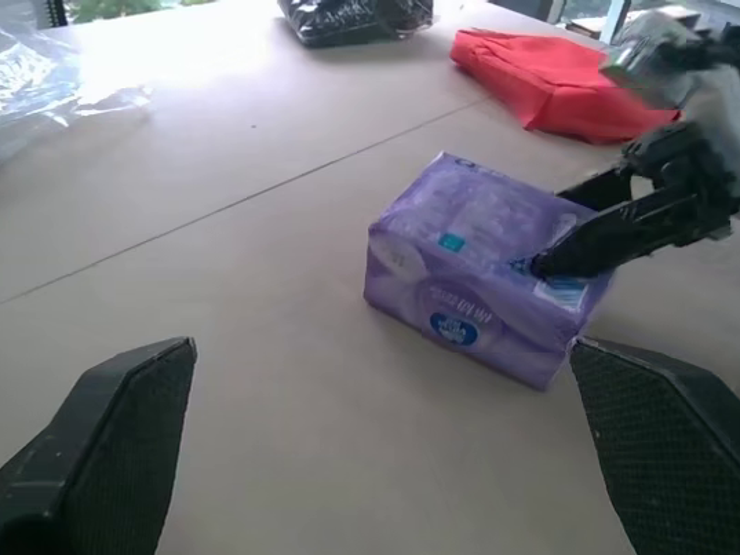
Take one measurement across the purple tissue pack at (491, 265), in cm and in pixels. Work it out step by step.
Physical span: about 11.4 cm
Opposite edges: (382, 214), (591, 312)
Apparent span = sqrt((591 - 382)^2 + (312 - 214)^2) = 231 px
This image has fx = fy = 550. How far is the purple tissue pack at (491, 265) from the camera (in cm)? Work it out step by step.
Distance from the camera = focal length * physical span / apparent span = 550 * 11.4 / 231 = 27.1 cm
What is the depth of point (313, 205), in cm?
38.3
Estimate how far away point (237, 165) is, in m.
0.41
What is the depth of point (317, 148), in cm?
44.2
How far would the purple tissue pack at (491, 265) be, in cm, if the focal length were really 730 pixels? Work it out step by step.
Distance from the camera = focal length * physical span / apparent span = 730 * 11.4 / 231 = 36.0 cm
